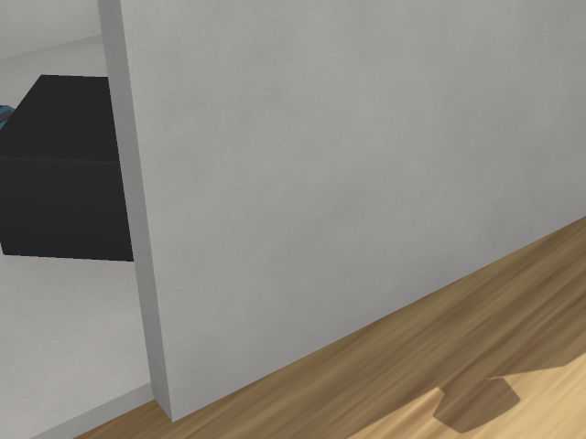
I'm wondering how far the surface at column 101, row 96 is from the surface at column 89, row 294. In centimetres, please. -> 8.4 centimeters
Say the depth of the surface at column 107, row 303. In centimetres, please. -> 31.2 centimeters
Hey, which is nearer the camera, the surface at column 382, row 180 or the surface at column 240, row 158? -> the surface at column 240, row 158
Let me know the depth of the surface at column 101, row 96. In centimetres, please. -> 34.7 centimeters
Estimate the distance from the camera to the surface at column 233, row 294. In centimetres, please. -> 26.1 centimeters
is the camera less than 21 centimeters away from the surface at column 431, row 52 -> no
